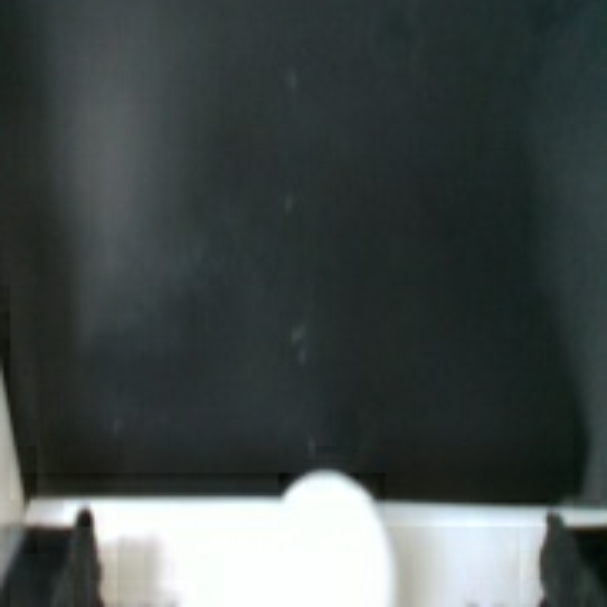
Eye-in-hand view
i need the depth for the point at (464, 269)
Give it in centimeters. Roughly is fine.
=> Depth: 10cm.
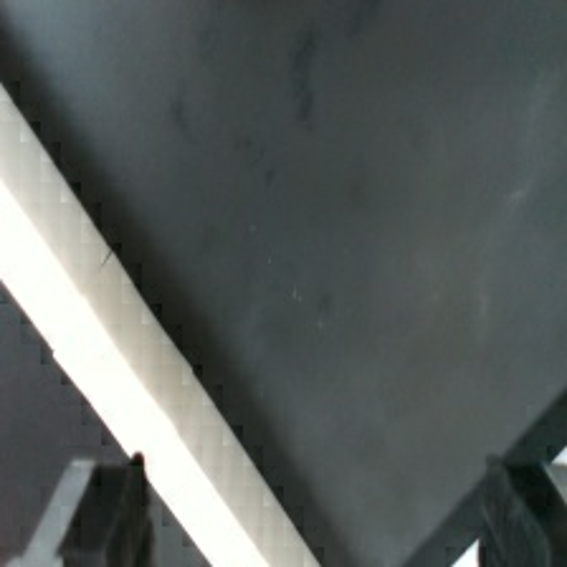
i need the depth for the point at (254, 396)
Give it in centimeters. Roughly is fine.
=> Depth: 21cm.
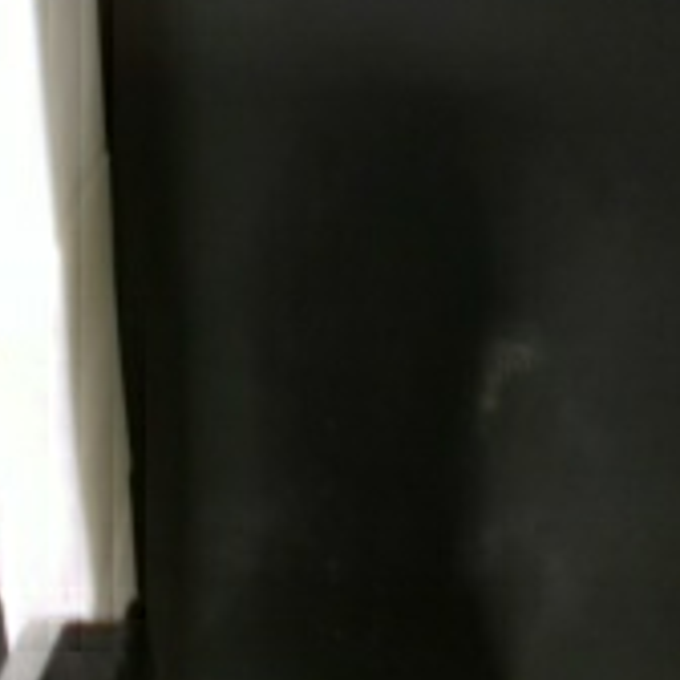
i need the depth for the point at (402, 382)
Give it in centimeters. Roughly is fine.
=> Depth: 17cm.
